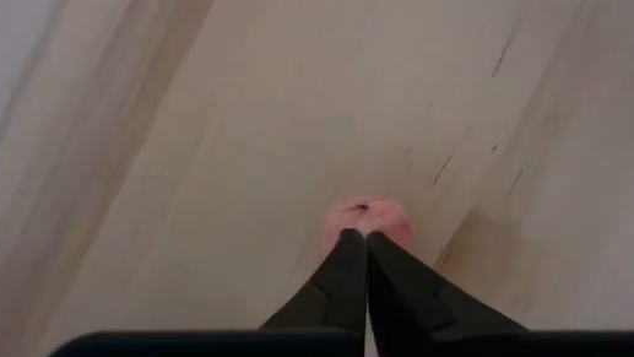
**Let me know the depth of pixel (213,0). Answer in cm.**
~13.4 cm.

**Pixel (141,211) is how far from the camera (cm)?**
~13.7 cm.

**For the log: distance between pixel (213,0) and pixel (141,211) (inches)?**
~3.0 in.

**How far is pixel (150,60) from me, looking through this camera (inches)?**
~5.4 in.

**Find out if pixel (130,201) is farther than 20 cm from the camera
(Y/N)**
N.

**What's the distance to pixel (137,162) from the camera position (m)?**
~0.137 m.

